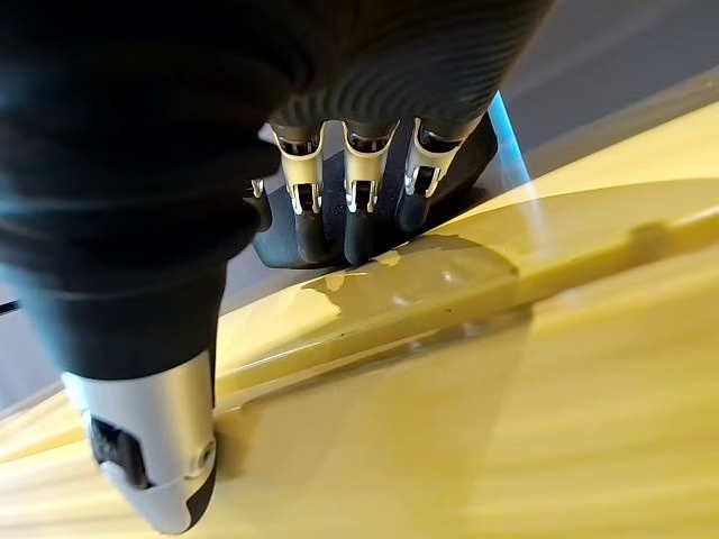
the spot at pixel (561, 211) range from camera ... 10.1 cm
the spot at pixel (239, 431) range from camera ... 9.4 cm
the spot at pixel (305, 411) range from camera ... 8.6 cm
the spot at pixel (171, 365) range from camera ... 6.6 cm
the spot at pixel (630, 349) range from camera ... 6.1 cm
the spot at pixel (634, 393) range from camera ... 6.0 cm
